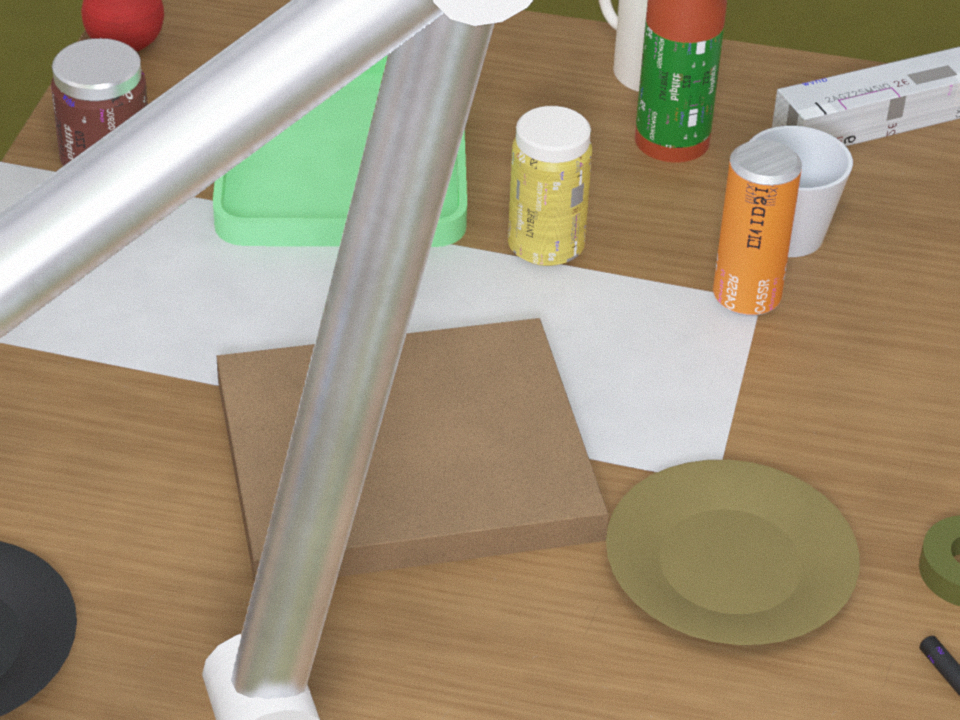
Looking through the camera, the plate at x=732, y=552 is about 5 feet away.
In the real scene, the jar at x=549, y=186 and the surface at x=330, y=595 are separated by 2 feet, point to point.
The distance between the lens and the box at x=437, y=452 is 5 feet.
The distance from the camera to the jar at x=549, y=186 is 6 feet.
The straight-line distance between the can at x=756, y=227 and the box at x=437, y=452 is 1 foot.
